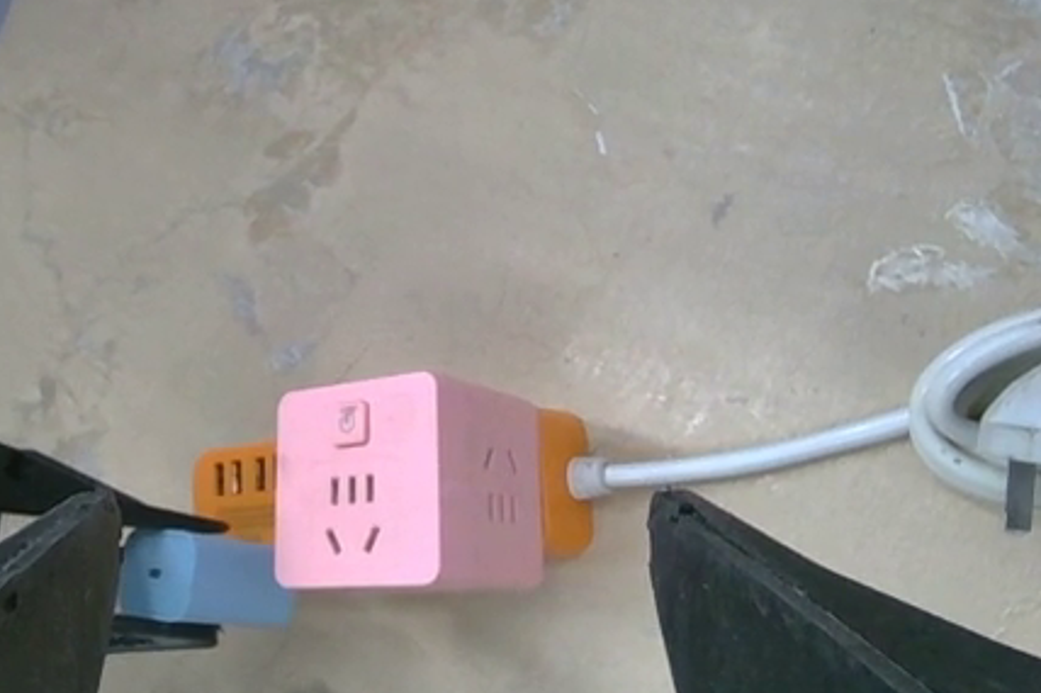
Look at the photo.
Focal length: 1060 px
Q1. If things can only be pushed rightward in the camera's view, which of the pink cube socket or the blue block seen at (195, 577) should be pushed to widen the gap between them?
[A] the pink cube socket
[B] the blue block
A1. A

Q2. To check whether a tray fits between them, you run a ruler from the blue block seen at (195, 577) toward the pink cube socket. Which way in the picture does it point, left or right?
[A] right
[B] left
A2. A

